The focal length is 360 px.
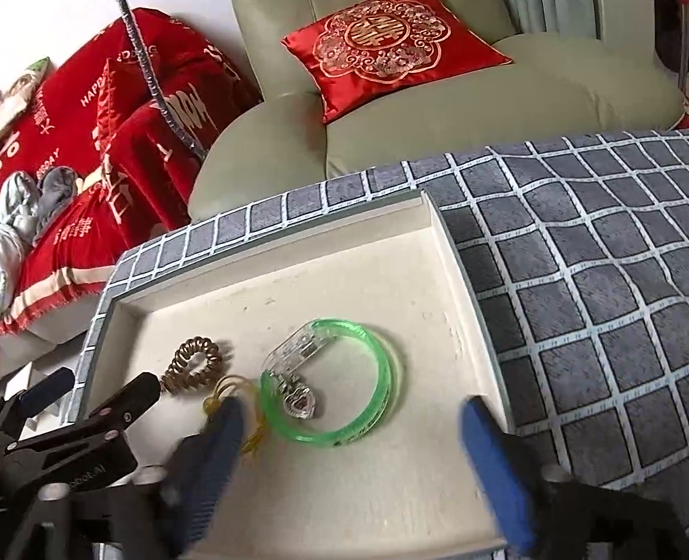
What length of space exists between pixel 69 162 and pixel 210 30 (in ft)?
2.56

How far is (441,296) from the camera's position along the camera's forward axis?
0.21 metres

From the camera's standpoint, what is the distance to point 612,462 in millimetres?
122

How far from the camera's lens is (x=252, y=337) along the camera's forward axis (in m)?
0.24

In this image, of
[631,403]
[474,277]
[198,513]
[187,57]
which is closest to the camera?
[198,513]

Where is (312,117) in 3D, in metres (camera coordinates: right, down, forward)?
(-0.068, -0.343, 0.705)

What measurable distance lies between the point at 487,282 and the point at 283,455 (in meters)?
0.16

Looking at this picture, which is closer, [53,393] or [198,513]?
[198,513]

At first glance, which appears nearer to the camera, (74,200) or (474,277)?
(474,277)

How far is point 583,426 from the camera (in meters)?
0.14

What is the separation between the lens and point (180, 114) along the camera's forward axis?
81.8cm

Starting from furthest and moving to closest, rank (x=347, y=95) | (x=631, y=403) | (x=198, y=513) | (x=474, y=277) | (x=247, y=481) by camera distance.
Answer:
(x=347, y=95) → (x=474, y=277) → (x=247, y=481) → (x=631, y=403) → (x=198, y=513)

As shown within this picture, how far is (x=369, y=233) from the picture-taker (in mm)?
255

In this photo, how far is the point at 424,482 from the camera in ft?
0.49

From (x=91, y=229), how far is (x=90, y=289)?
18.9 centimetres

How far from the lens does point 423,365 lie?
190mm

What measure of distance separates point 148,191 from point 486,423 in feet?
2.69

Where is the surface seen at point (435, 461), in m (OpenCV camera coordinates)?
(0.044, 0.088, 0.156)

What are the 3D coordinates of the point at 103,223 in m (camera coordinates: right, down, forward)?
(-0.634, -0.161, 0.793)

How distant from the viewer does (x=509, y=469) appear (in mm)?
72

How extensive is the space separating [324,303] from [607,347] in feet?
0.59

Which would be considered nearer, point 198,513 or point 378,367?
point 198,513

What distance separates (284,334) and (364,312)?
0.06m
